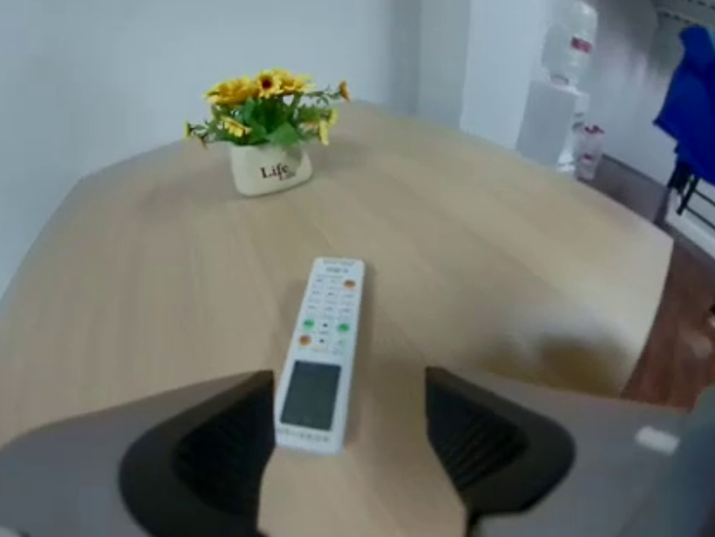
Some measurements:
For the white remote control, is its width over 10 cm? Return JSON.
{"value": false}
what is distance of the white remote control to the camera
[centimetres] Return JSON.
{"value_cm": 17.5}
